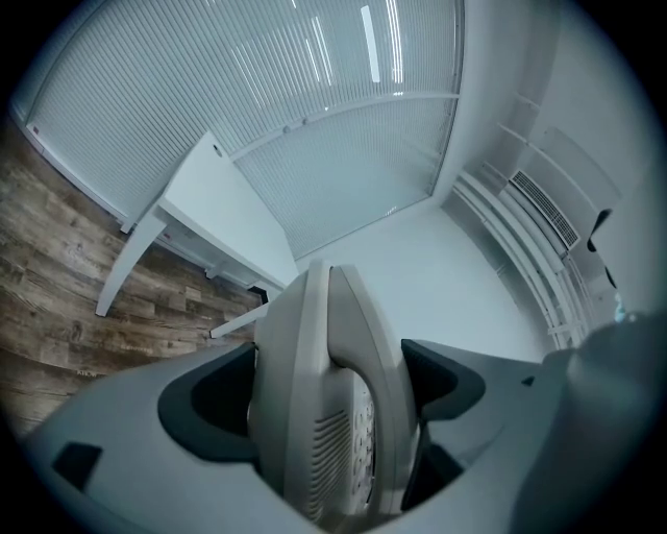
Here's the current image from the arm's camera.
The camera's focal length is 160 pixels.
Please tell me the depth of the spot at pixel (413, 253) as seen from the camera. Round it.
1.5m

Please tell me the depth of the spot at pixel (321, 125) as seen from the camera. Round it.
0.7m

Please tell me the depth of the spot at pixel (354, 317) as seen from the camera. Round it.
0.1m

